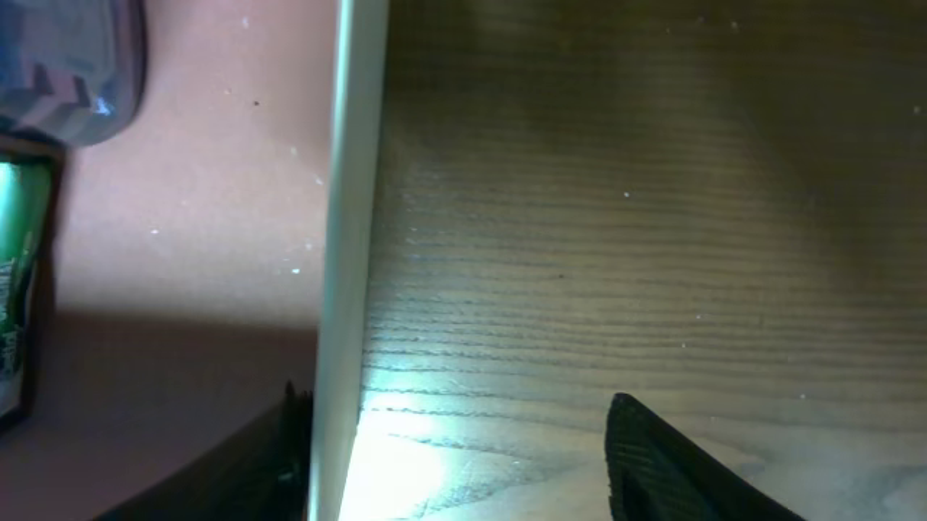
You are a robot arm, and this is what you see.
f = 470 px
The image puts the green Dettol soap bar at a depth of 0.15m.
To line the gripper up with the green Dettol soap bar in its own frame, it must move 0.03m up.
To reach the green Dettol soap bar, the hand has to go left.
